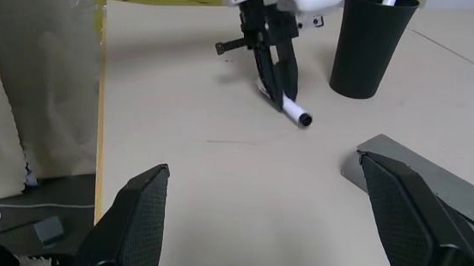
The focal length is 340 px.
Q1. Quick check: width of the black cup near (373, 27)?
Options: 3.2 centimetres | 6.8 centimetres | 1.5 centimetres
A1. 6.8 centimetres

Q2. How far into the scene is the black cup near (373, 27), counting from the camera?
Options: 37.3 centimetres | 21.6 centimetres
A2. 37.3 centimetres

